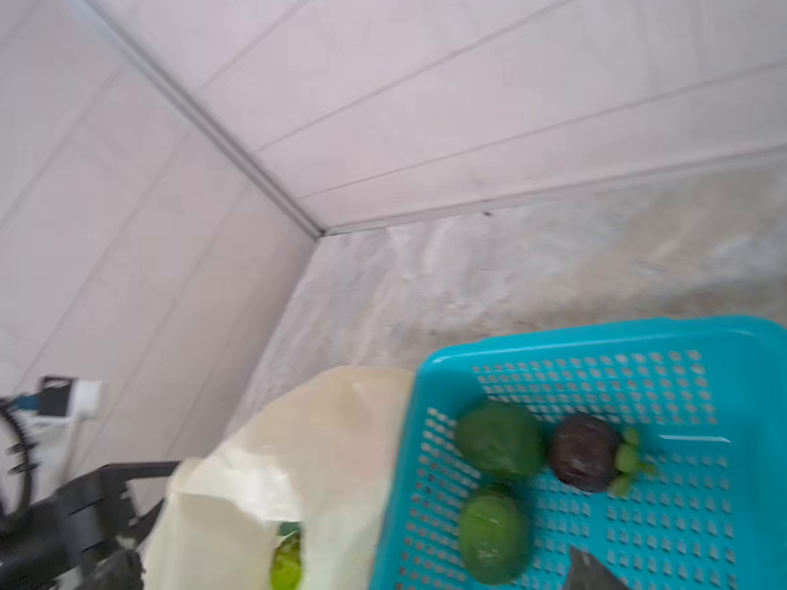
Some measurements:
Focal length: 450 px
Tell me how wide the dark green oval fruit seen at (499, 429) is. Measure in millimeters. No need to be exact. around 73 millimetres
